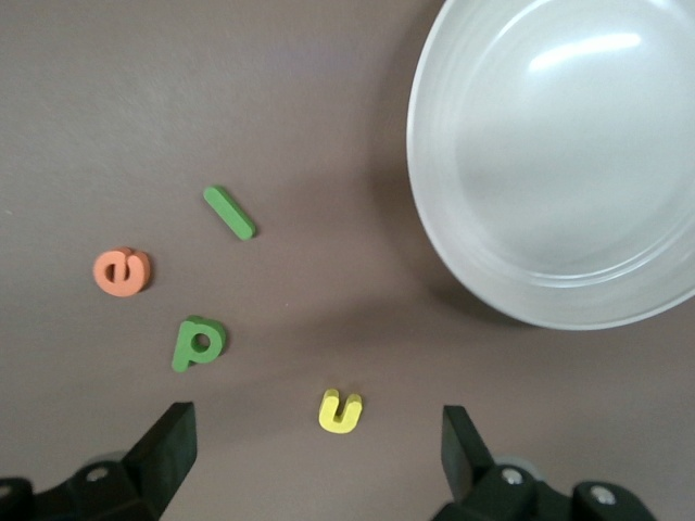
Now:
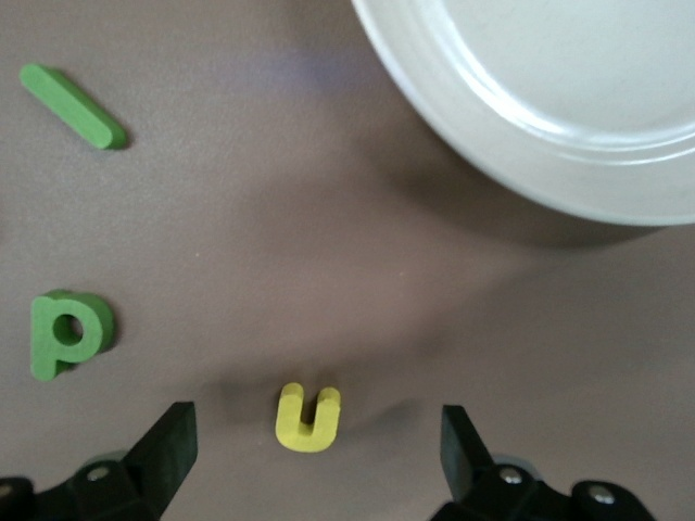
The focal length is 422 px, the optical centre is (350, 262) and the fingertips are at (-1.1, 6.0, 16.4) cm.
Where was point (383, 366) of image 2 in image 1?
[391, 384]
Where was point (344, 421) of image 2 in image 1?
[362, 416]
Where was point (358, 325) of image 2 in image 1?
[379, 357]
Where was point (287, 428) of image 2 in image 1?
[326, 416]
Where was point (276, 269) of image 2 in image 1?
[332, 318]
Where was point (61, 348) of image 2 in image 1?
[193, 353]
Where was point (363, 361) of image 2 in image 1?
[379, 380]
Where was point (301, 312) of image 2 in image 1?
[344, 345]
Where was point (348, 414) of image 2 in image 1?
[365, 411]
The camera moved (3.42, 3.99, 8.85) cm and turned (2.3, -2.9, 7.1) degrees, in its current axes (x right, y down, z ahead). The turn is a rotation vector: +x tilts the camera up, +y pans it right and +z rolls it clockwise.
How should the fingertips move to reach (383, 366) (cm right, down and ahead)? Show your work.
Match in image 1: (391, 384)
Lens distortion: small
Without the rotation = (391, 384) rotated by (-2.3, 2.9, -7.1) degrees = (429, 396)
Parallax in x = 429 - 383 = 46 px
Pixels from centre = 429 - 350 = 79 px
Depth = (focal length * move right - pixels from centre * move ahead) / parallax = (422 * 3.42 - 79 * 8.85) / 46 = (1443.24 - 699.15) / 46 = 744.09 / 46 = 16.2 cm
Right of the camera = (x - centre x) * depth / focal length = (383 - 350) * 16.2 / 422 = 1.3 cm
Down from the camera = (y - centre y) * depth / focal length = (366 - 262) * 16.2 / 422 = 4.0 cm
From the fingertips = (right, down, depth) - fingertips = (1.3, 4.0, 16.2) - (-1.1, 6.0, 16.4) = (2.4, -2.0, -0.2) cm
Would the fingertips close on that exact spot? no
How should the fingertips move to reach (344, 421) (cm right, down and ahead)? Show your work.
Match in image 1: (362, 416)
Lens distortion: small
Without the rotation = (362, 416) rotated by (-2.3, 2.9, -7.1) degrees = (404, 432)
Parallax in x = 404 - 344 = 60 px
Pixels from centre = 404 - 350 = 54 px
Depth = (focal length * move right - pixels from centre * move ahead) / parallax = (422 * 3.42 - 54 * 8.85) / 60 = (1443.24 - 477.9) / 60 = 965.34 / 60 = 16.1 cm
Right of the camera = (x - centre x) * depth / focal length = (344 - 350) * 16.1 / 422 = -0.2 cm
Down from the camera = (y - centre y) * depth / focal length = (421 - 262) * 16.1 / 422 = 6.1 cm
From the fingertips = (right, down, depth) - fingertips = (-0.2, 6.1, 16.1) - (-1.1, 6.0, 16.4) = (0.9, 0.1, -0.3) cm
Would the fingertips close on that exact spot? yes
